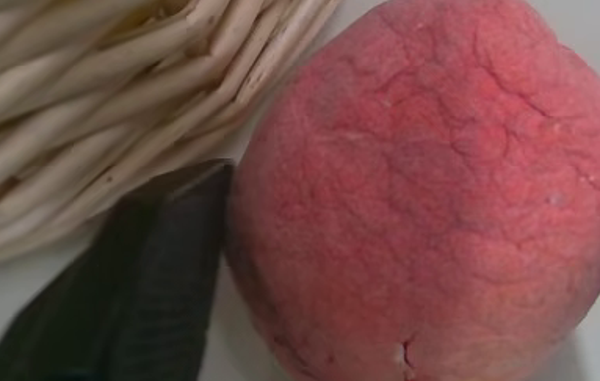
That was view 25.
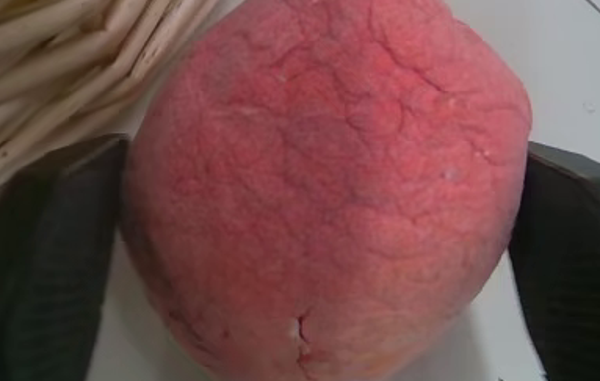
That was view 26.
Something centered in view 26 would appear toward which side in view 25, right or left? right
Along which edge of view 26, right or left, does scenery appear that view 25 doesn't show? right
